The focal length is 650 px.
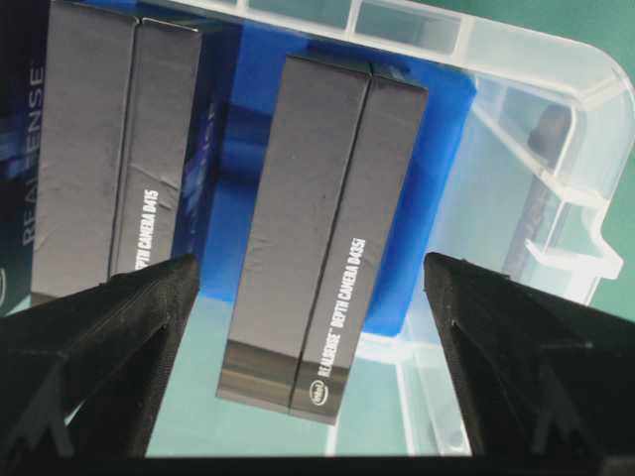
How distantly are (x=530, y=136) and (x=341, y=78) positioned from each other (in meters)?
0.069

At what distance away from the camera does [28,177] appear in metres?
0.288

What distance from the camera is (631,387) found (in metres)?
0.081

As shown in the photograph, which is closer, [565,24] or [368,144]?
[368,144]

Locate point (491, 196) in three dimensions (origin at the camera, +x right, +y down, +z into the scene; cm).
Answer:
(7.2, -2.0, 26.1)

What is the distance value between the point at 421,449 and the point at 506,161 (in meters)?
0.128

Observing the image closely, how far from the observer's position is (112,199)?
0.831 ft

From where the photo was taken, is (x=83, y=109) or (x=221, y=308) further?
(x=221, y=308)

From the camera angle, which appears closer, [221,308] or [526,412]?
[526,412]

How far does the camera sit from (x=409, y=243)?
341mm

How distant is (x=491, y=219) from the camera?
255 mm

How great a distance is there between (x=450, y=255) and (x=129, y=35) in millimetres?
171

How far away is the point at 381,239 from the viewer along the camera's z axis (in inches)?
9.87

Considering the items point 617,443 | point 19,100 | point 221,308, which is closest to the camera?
point 617,443

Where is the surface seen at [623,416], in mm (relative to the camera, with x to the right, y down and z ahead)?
(38, 21, 78)

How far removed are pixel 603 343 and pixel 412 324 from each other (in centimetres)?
26.1

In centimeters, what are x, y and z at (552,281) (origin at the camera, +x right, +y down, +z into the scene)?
(7.3, 1.1, 19.7)

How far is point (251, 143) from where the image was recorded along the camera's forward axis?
12.79 inches

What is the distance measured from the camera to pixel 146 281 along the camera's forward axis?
128mm

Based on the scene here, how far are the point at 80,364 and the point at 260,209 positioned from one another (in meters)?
0.156

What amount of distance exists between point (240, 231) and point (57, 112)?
122mm

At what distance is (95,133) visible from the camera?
0.245 metres

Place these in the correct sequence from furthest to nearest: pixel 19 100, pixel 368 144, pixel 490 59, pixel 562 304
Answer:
pixel 19 100 > pixel 368 144 > pixel 490 59 > pixel 562 304
